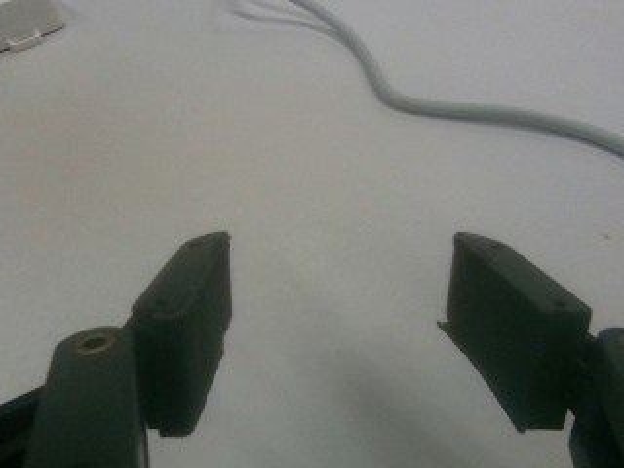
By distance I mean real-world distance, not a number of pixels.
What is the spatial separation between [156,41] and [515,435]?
0.297 metres

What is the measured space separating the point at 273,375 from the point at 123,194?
113 millimetres

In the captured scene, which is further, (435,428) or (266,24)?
(266,24)

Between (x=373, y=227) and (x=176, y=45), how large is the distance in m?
0.196

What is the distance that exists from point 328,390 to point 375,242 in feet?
0.207

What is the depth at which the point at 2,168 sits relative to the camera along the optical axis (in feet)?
0.687

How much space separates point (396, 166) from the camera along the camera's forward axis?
20.2 centimetres

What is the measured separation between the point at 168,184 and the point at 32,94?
0.129 meters

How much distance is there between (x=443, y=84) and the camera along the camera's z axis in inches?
9.59

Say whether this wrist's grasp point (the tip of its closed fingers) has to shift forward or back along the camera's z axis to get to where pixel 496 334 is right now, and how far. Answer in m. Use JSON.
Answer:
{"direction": "back", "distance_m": 0.028}

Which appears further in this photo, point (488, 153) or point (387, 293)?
point (488, 153)

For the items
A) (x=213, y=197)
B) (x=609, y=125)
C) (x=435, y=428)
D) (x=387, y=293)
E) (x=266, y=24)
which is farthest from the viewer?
(x=266, y=24)

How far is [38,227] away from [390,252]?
0.505ft

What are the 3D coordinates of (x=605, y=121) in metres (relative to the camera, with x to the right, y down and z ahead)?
(0.151, -0.058, 0.219)

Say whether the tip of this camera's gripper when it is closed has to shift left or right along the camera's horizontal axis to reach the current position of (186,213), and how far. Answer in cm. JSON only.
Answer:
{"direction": "left", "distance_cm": 6.2}

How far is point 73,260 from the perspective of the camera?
6.79 inches

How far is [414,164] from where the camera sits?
0.664 feet

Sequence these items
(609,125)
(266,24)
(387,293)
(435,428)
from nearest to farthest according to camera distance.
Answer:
(435,428) → (387,293) → (609,125) → (266,24)

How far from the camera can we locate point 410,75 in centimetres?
25.1

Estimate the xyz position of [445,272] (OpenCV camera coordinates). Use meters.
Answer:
(0.052, 0.015, 0.166)

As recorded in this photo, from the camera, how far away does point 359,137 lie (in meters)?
0.215

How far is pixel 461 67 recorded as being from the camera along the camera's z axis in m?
0.255

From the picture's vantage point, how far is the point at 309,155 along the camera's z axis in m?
0.208

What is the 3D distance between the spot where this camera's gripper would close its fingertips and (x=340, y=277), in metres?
0.053

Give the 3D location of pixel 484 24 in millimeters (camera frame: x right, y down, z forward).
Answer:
(117, -142, 288)

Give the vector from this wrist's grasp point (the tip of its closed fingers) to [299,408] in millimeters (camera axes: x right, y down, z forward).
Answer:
(-11, 49, 22)

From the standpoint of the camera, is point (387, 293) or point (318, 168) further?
point (318, 168)
